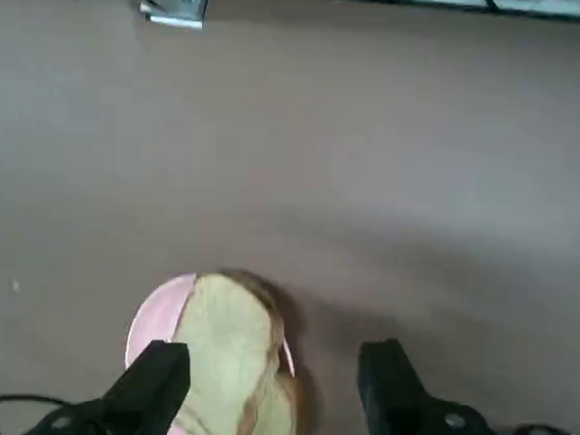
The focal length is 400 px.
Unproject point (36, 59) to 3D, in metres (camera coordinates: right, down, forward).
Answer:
(-0.334, -0.209, 0.535)

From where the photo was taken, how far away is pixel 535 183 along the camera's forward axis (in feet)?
1.020

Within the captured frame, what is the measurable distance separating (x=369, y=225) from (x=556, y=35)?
0.696 ft

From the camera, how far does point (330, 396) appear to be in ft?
1.217

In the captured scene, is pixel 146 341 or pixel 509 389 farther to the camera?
pixel 146 341

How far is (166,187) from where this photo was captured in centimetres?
45.0

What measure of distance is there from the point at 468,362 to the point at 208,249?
0.270m

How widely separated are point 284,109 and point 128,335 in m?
0.313

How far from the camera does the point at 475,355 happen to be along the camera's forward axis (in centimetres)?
32.4

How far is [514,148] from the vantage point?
1.042 feet

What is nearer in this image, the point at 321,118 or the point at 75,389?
the point at 321,118

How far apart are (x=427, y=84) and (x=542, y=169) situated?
0.118 meters

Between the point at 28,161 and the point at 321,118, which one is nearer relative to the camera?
the point at 321,118

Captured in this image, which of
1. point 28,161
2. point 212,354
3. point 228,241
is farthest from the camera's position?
point 28,161

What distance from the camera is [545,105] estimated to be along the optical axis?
310 mm

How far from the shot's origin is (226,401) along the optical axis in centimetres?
36.7

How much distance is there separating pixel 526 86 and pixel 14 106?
0.612 meters

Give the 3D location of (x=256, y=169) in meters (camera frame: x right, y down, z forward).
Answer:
(-0.034, -0.049, 0.408)

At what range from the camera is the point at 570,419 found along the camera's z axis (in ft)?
0.974

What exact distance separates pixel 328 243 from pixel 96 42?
0.383 metres

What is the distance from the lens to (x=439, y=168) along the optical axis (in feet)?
1.115

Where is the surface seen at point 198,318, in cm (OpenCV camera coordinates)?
(-8.5, 9.4, 37.2)

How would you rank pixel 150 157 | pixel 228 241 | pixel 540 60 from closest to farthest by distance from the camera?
pixel 540 60
pixel 228 241
pixel 150 157
